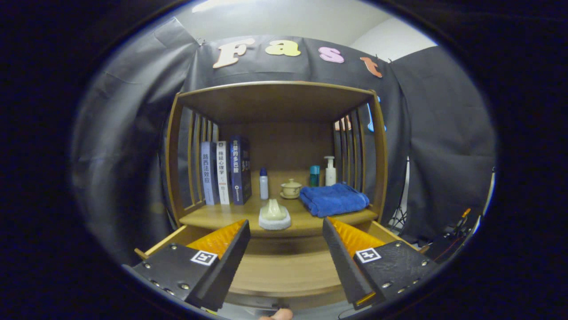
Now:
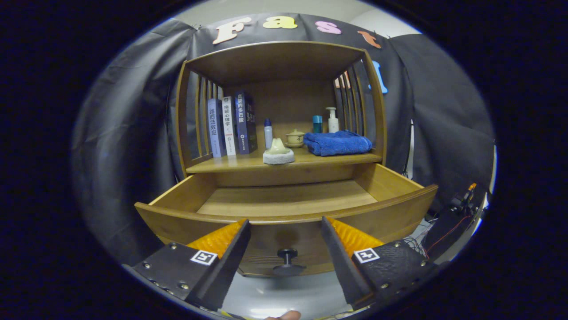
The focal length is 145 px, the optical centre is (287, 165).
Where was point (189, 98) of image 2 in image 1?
[184, 130]
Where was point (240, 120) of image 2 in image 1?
[235, 170]
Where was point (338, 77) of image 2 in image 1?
[339, 120]
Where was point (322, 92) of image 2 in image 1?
[321, 135]
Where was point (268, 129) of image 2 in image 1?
[263, 179]
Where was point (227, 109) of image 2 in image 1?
[222, 156]
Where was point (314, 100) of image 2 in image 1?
[312, 144]
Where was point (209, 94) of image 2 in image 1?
[203, 133]
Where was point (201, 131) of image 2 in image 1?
[194, 174]
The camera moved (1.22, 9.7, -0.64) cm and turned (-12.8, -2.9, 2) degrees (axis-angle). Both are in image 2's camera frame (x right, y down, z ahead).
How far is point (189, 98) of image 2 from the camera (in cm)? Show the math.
Match in image 1: (184, 130)
Lens distortion: too large to triangulate
Depth ≈ 56.4 cm
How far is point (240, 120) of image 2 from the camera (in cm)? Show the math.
Match in image 1: (235, 170)
Lens distortion: too large to triangulate
Depth ≈ 47.1 cm
